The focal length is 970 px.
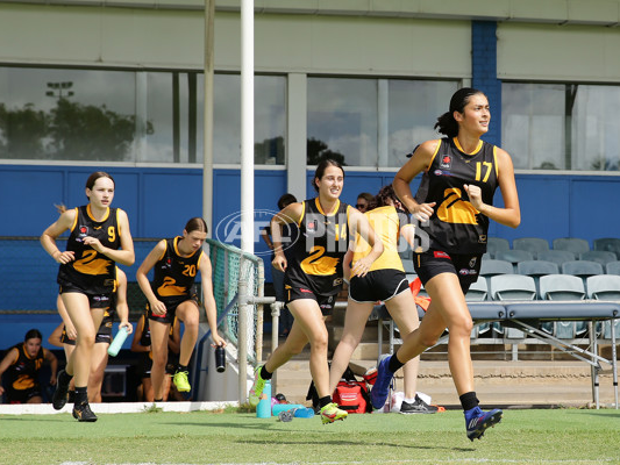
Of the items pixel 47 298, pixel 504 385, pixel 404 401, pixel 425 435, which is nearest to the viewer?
pixel 425 435

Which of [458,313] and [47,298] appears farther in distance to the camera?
[47,298]

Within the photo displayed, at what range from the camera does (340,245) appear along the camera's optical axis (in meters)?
6.94

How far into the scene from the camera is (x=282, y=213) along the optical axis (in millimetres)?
7102

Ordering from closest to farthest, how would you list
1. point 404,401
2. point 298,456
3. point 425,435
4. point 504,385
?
point 298,456, point 425,435, point 404,401, point 504,385

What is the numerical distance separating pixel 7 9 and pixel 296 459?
12921mm

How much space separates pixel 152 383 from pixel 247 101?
11.6 feet

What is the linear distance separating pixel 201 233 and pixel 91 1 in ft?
24.3

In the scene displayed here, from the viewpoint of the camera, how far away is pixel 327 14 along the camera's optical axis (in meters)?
16.8

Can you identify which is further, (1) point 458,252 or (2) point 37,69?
(2) point 37,69

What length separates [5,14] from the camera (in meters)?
16.2

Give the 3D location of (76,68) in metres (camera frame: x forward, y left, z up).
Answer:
(16.56, 3.99, 2.81)

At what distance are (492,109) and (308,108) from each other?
3.25m

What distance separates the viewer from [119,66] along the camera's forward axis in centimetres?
1654

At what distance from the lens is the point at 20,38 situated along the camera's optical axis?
16.2 metres

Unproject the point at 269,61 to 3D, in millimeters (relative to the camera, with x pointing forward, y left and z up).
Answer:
(16684, 701, 2958)

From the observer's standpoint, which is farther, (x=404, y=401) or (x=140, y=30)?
(x=140, y=30)

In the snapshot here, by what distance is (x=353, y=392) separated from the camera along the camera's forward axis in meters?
8.85

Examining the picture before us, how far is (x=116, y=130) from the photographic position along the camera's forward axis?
16.8 metres

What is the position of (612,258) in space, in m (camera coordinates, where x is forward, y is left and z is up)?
(15.19, -4.77, -0.41)

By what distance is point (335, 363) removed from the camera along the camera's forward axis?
8.04m

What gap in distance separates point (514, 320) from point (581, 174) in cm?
834

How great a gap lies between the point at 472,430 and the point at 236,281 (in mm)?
6048
